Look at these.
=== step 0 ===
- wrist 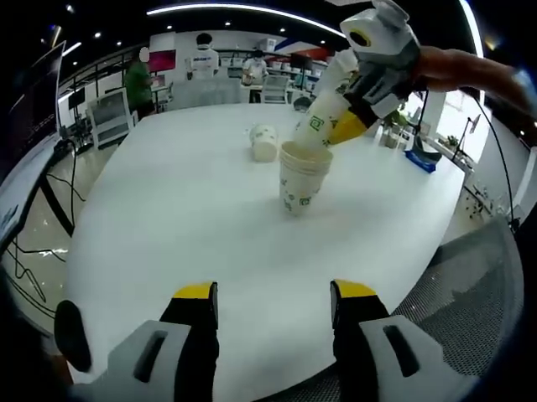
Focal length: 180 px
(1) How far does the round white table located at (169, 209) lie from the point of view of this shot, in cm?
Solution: 26.4
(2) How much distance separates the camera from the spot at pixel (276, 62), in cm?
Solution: 430.2
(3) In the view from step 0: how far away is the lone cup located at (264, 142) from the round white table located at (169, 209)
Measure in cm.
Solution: 23.8
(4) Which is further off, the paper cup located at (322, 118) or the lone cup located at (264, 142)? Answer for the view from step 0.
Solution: lone cup
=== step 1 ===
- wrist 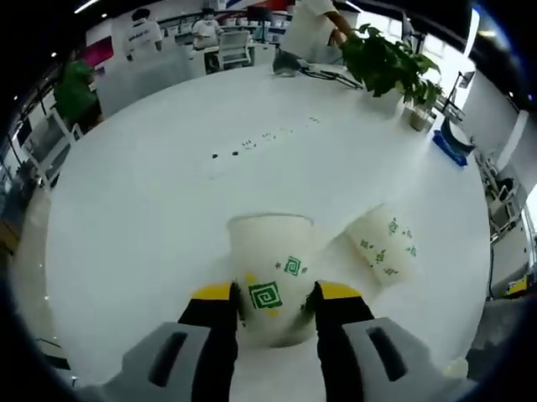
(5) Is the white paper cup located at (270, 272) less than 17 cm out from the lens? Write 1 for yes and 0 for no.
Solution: 1
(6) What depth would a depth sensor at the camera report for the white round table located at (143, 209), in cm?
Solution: 21.4
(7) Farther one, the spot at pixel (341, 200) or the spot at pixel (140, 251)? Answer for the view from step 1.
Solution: spot at pixel (341, 200)
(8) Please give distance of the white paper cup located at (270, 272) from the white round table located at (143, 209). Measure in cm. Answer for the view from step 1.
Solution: 23.0
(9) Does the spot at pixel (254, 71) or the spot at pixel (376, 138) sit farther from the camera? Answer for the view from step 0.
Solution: spot at pixel (254, 71)
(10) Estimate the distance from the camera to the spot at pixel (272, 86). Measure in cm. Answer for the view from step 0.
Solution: 260.2
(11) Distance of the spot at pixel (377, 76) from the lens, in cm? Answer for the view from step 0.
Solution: 14.1
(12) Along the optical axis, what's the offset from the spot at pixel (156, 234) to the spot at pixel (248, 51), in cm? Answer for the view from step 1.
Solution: 178.9
